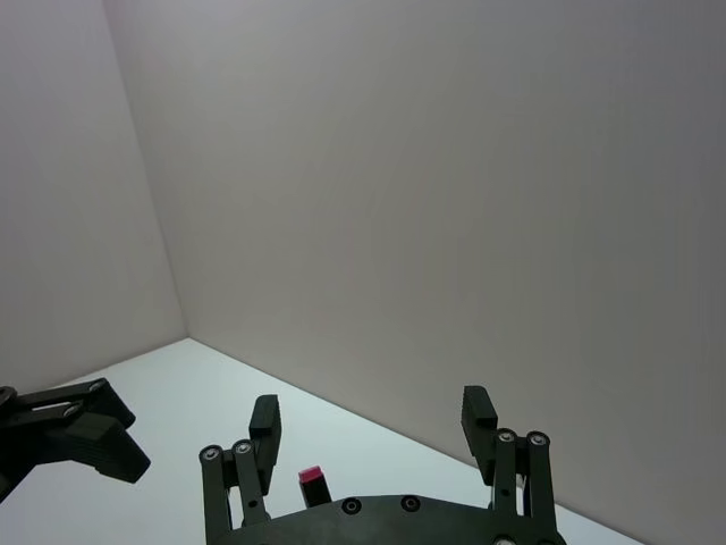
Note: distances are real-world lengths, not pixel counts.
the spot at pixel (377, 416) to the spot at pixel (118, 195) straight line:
538 millimetres
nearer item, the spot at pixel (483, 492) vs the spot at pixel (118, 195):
The spot at pixel (483, 492)
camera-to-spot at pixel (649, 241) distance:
282 millimetres
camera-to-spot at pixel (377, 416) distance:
543 millimetres
